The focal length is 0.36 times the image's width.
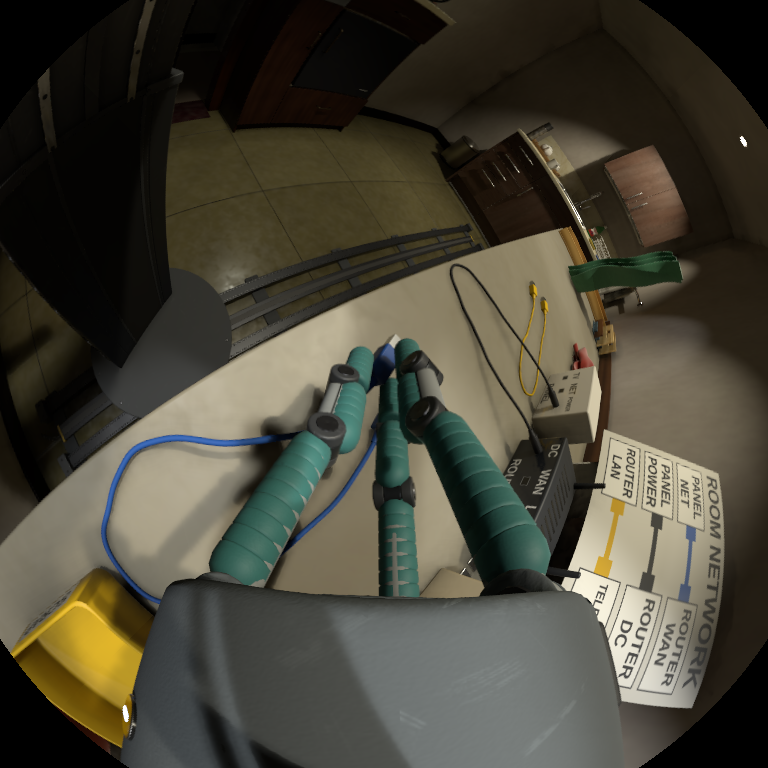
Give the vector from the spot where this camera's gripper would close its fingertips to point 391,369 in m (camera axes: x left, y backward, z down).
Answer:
(-0.003, -0.013, -0.003)

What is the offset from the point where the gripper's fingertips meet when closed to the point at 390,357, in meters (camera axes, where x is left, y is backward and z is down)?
(-0.003, -0.014, -0.011)

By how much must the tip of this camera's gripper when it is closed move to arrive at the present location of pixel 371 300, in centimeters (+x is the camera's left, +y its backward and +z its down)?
(1.3, -7.7, -7.0)

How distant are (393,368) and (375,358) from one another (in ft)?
0.05

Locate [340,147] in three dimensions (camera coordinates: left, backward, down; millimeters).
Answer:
(296, -1392, -1607)

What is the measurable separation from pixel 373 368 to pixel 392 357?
0.059ft

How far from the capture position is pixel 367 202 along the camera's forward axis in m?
1.44

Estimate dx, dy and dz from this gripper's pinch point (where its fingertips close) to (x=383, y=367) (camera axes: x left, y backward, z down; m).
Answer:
(0.002, -0.010, -0.004)

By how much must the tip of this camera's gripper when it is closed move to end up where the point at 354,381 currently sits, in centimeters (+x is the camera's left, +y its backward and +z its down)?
(1.6, 3.4, 0.5)

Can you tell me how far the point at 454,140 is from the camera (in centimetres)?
219.7

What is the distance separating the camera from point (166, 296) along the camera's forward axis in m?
0.56

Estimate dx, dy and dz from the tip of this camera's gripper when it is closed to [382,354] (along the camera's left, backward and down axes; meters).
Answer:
(0.002, -0.011, -0.013)

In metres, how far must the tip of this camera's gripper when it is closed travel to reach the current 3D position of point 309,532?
0.13

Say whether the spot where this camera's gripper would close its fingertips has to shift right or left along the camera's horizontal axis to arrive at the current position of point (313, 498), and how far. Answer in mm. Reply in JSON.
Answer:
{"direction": "left", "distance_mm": 52}

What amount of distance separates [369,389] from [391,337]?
0.142ft

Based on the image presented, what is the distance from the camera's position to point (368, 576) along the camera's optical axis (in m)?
0.20

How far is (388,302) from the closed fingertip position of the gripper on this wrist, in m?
0.11

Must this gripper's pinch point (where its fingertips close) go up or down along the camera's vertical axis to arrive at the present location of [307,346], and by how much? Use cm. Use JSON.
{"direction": "up", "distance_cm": 2.2}

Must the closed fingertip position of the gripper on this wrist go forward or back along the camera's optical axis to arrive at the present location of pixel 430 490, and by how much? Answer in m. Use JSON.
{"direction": "forward", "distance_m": 0.084}

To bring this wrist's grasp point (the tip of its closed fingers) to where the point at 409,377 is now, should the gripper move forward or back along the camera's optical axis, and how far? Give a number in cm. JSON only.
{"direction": "back", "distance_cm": 4.3}
